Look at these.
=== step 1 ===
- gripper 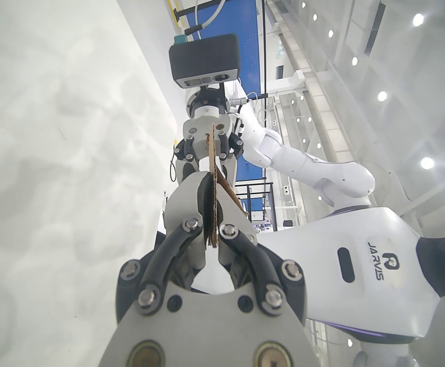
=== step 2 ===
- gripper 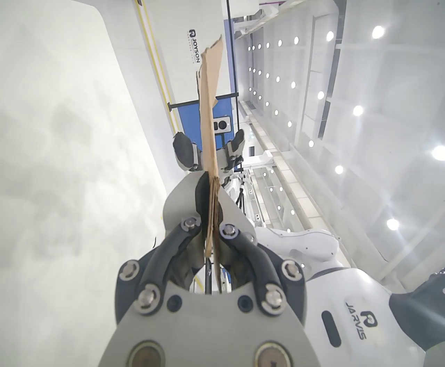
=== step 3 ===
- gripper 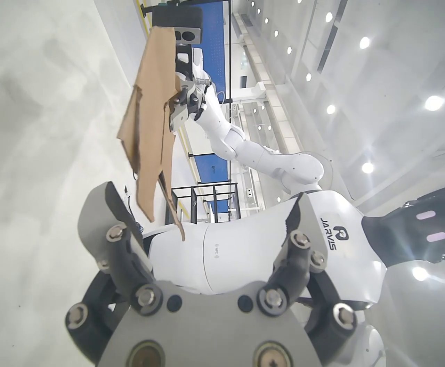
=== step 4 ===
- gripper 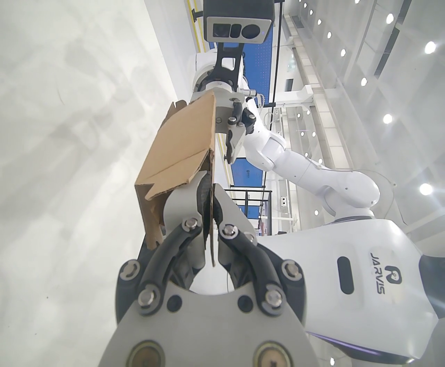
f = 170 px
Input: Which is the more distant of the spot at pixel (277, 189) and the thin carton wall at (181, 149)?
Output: The spot at pixel (277, 189).
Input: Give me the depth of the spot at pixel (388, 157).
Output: 3.26 meters.
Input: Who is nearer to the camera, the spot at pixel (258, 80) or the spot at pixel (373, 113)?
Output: The spot at pixel (258, 80).
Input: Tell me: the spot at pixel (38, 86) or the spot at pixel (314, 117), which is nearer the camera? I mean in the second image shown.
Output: The spot at pixel (38, 86).
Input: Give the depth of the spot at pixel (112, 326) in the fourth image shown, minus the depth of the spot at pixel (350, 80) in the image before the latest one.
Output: -2.86 meters.
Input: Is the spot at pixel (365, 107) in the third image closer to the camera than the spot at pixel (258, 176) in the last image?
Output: Yes.
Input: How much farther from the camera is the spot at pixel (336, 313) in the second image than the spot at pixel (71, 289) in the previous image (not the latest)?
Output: 0.08 meters.
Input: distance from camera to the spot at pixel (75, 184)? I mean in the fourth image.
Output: 0.24 meters.
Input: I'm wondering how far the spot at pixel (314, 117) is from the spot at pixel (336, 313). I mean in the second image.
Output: 5.42 meters.
